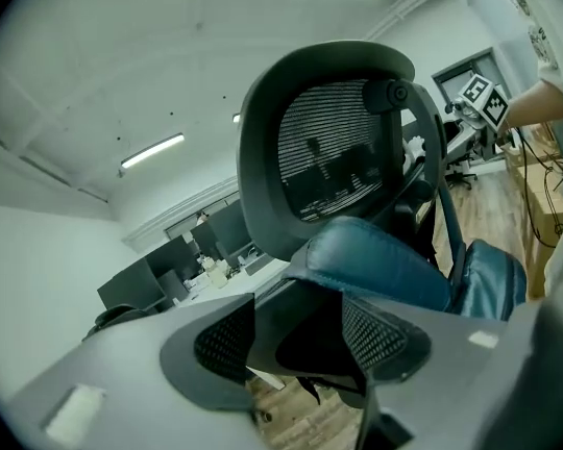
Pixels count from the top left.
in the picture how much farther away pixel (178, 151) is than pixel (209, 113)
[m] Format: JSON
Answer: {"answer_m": 0.49}
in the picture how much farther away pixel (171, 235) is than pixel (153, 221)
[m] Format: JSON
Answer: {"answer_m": 0.47}
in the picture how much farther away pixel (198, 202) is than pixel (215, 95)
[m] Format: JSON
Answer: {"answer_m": 1.13}
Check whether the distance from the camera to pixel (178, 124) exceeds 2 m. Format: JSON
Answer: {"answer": true}
